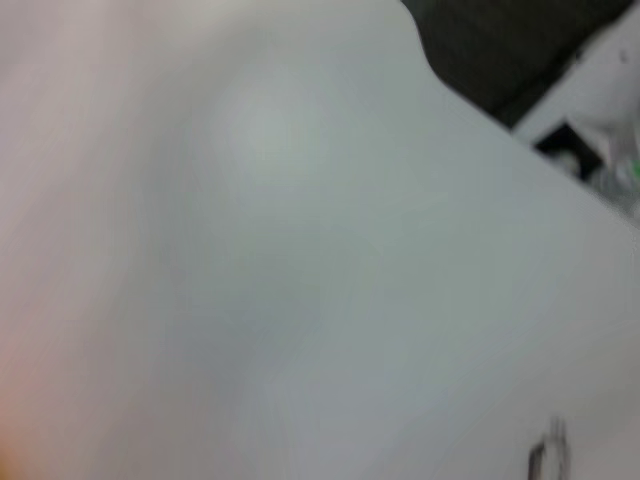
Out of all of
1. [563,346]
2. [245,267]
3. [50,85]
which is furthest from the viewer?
[50,85]

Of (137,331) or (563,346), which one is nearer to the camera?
(563,346)

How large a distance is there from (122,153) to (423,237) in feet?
0.635

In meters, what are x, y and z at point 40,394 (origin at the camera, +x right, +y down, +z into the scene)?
(-0.160, 0.090, 0.362)

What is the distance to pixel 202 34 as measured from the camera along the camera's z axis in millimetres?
386

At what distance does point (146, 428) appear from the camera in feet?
1.128

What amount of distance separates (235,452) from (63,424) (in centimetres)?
10.6

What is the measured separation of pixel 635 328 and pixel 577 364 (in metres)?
0.032

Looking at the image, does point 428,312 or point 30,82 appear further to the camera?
point 30,82

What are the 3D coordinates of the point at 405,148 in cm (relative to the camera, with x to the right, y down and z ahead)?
(5.2, -5.3, 34.1)

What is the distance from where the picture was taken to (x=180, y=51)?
1.270 feet

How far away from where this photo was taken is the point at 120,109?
0.389 meters

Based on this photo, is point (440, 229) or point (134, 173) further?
point (134, 173)

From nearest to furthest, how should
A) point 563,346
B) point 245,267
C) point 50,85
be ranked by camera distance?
point 563,346 → point 245,267 → point 50,85

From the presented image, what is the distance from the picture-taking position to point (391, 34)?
35.7 cm

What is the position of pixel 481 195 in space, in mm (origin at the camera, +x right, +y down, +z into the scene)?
(90, -25, 327)

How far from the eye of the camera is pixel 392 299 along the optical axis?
0.326 meters

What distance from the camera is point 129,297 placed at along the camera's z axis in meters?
0.362

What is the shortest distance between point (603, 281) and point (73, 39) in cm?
35.4

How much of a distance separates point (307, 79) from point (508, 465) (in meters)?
0.237

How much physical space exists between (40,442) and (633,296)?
0.331m

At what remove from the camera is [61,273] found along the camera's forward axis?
1.230 feet

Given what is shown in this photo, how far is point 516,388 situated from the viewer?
303 millimetres
